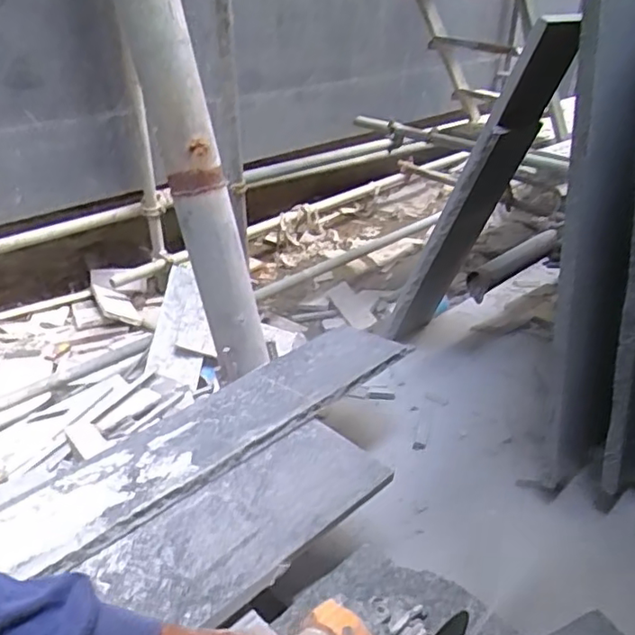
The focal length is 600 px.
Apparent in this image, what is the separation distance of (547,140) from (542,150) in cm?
8.3

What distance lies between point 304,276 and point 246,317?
1.426 metres

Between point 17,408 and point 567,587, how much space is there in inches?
68.89

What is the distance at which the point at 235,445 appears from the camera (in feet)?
2.378

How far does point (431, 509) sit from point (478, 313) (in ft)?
1.929

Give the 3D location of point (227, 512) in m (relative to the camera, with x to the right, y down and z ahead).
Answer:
(-0.099, 0.214, 0.659)

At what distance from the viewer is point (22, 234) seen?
249.6cm

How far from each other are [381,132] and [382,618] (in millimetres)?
2409

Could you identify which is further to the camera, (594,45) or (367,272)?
(367,272)

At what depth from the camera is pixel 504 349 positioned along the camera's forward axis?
3.865 feet

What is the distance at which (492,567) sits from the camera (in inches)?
29.75

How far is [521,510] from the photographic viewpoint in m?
0.826

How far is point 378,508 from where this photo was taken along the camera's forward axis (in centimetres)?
85.4

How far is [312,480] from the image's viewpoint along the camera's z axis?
697 mm

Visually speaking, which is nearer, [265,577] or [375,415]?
[265,577]

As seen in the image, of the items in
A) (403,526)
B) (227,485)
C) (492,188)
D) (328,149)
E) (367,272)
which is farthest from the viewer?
(367,272)

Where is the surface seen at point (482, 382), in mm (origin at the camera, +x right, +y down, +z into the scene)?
(301, 118, 1090)

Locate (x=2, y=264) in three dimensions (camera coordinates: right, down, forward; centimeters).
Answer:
(-131.1, -22.0, 257.2)

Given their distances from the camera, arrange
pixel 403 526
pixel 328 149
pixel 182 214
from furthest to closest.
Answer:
pixel 328 149, pixel 182 214, pixel 403 526

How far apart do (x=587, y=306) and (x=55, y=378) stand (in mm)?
1880

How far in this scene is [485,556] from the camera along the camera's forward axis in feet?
2.525

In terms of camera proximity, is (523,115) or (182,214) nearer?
(523,115)

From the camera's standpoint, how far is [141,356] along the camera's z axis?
2.151m
